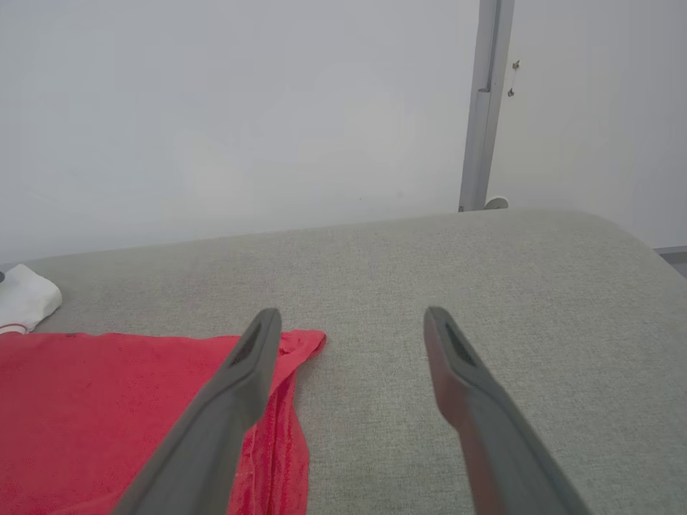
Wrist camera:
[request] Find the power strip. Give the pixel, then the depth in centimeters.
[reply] Not in the image.
